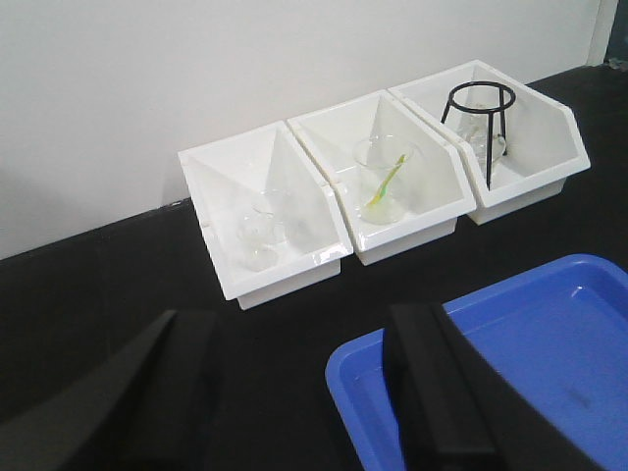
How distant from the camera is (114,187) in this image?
2.357 feet

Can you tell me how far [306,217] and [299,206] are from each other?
24 mm

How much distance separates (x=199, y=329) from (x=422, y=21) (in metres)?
0.72

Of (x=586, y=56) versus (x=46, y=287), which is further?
(x=586, y=56)

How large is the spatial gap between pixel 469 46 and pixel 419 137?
0.27 metres

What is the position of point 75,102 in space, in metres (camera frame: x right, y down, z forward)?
(-0.299, -0.147, 0.630)

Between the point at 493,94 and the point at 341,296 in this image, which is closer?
the point at 341,296

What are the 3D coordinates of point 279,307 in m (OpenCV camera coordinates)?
(-0.032, 0.108, 0.574)

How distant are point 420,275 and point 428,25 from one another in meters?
0.40

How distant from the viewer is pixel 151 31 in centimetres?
61.3

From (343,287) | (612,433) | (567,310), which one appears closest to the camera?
(612,433)

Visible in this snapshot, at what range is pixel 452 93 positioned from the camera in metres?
0.64

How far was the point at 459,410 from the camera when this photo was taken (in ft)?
0.28

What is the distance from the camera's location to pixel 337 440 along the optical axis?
1.479ft

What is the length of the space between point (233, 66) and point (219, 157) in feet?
0.42

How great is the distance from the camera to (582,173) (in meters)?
0.68

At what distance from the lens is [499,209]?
2.030 feet

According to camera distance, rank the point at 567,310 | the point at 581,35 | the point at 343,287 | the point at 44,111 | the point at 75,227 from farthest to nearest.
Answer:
the point at 581,35, the point at 75,227, the point at 44,111, the point at 343,287, the point at 567,310

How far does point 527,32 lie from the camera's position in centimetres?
81.6

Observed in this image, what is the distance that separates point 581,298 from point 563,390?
0.11 meters

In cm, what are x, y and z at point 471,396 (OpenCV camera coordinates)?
(3.0, 3.3, 8.8)

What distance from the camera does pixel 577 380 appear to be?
1.500 feet
